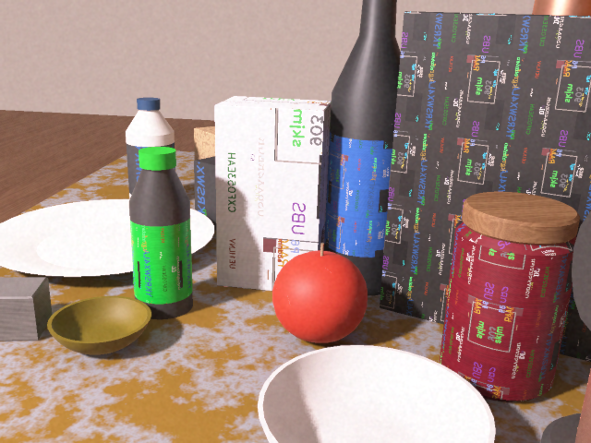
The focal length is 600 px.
In this image, the depth of the jar at [509, 293] is roughly 0.390 m.
The jar at [509, 293] and the bowl at [100, 324] sit about 0.322 m from each other.
Measured from the camera, the point at [312, 190] is 0.541 m away.
Measured from the camera, the point at [396, 257] is 0.529 m away.
A string stretched from the plate at [79, 239] to the box at [269, 185] would measure 0.265 m.
The distance separating the point at [208, 168] and the point at [396, 257] is roughly 0.286 m.
